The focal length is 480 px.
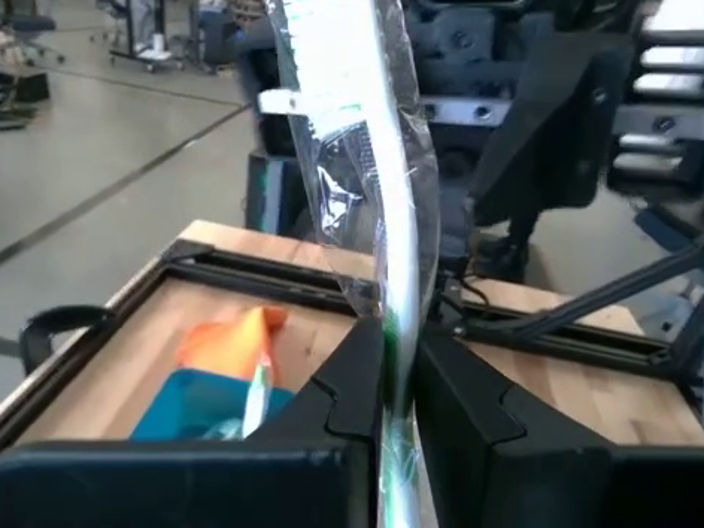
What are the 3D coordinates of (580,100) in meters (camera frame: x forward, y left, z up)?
(0.152, -0.073, 0.052)

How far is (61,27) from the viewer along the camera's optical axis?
18.111ft

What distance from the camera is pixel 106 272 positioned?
2163 millimetres

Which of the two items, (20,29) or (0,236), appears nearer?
(0,236)

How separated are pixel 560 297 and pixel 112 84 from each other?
5396mm

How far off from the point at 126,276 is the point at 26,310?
0.412m

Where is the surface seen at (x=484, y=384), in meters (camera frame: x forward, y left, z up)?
(0.073, -0.020, -0.018)

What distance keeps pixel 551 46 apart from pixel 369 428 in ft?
0.468

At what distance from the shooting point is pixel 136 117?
416.2 centimetres

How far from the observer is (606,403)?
601mm

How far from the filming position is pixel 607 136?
0.158m

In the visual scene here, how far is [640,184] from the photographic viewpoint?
0.182 meters

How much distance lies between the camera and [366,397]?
70 millimetres

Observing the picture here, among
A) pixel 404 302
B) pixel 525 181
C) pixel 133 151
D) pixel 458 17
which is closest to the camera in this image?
pixel 404 302

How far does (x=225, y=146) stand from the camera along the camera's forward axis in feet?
12.638

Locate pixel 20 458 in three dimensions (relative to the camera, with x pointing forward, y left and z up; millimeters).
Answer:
(34, 24, -14)

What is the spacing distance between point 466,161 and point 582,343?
57.4cm

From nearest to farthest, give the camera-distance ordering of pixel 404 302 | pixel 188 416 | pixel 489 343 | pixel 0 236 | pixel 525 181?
pixel 404 302
pixel 525 181
pixel 188 416
pixel 489 343
pixel 0 236

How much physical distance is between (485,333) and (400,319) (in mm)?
605

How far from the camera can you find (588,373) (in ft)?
2.120

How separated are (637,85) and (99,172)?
343.2 cm

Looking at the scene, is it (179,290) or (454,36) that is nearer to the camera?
(454,36)

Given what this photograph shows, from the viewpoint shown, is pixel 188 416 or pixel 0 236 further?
pixel 0 236
